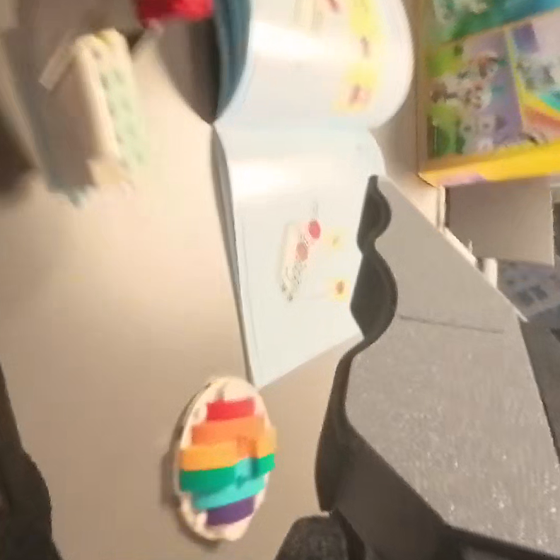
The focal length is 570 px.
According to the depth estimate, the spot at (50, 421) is 178 mm from the camera.
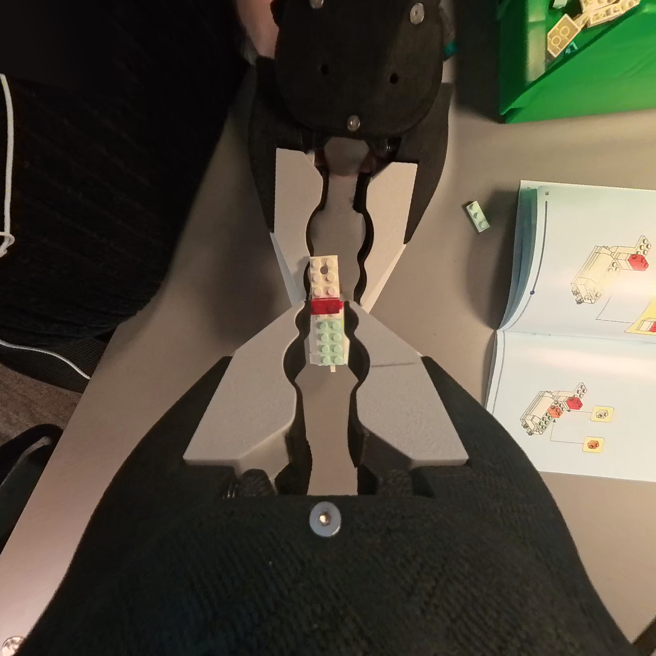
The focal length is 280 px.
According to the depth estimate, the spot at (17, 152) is 125 mm from the camera.
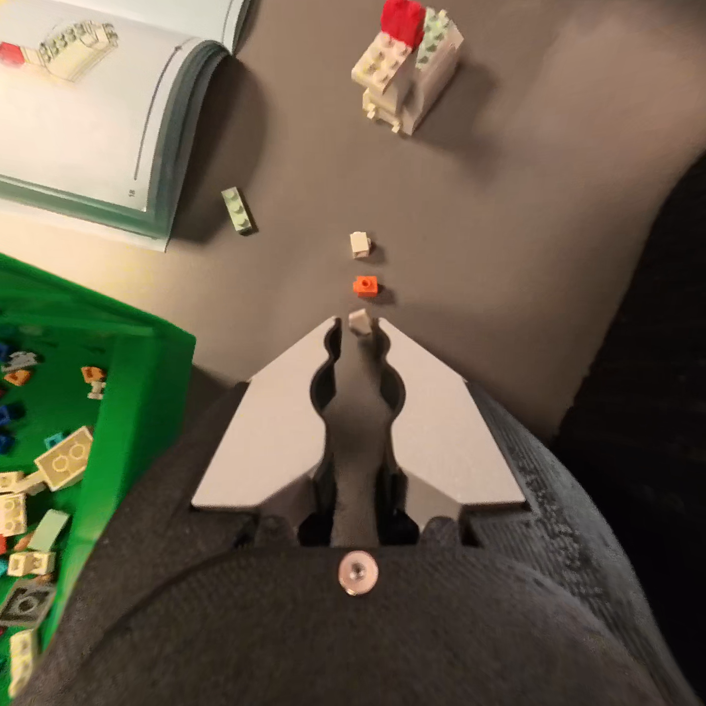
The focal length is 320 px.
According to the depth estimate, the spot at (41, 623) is 140 mm from the camera.
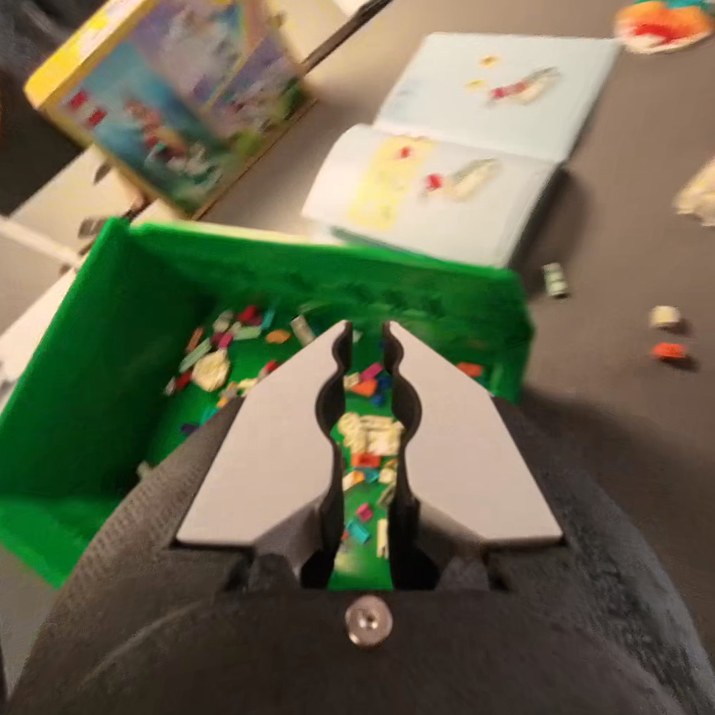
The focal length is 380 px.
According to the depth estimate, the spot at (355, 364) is 286 mm from the camera.
